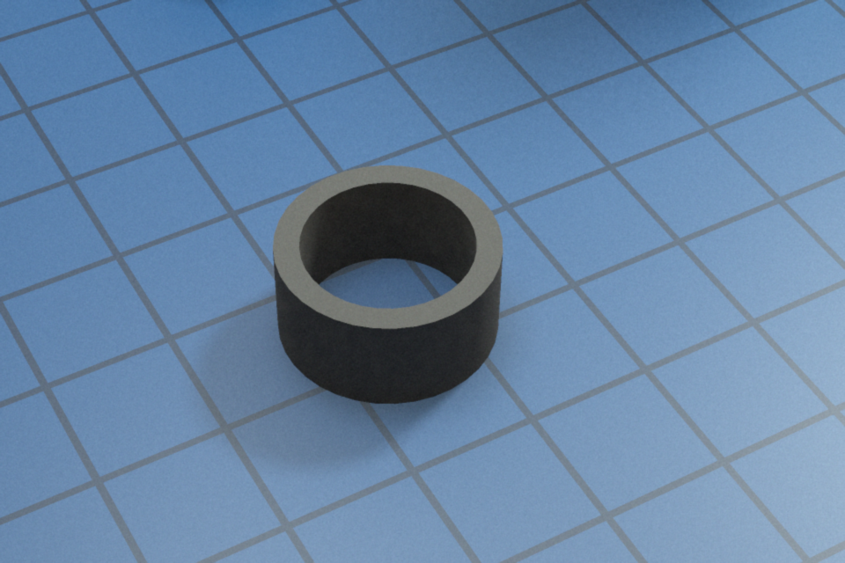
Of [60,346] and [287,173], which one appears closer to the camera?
[60,346]

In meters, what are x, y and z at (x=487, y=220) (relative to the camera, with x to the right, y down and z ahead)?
(0.028, -0.026, 0.807)

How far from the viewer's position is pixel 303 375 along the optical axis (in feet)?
2.650

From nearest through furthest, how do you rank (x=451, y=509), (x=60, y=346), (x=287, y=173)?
1. (x=451, y=509)
2. (x=60, y=346)
3. (x=287, y=173)

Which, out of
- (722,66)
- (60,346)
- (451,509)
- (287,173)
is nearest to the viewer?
(451,509)

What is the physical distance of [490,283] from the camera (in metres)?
0.781

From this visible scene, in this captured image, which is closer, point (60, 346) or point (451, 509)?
point (451, 509)

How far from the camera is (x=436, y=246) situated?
84.2cm

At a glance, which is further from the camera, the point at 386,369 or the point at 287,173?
the point at 287,173

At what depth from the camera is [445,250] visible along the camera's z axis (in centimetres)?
83.9

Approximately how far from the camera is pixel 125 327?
2.709ft

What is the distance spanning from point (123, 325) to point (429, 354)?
0.472 ft

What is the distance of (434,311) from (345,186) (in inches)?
3.32

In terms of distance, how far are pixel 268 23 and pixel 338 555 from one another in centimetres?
34.1

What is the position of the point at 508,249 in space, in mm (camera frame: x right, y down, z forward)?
(40, -15, 862)

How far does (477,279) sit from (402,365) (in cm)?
4.8

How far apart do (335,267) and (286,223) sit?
0.052 meters

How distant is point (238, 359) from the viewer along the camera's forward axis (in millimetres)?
814

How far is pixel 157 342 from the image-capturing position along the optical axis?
82.0cm

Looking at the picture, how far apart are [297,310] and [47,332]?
0.121 metres

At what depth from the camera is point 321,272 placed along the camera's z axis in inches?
33.15

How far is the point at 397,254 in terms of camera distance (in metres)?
0.855

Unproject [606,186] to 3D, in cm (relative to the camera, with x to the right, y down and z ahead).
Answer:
(8.8, -4.6, 89.3)
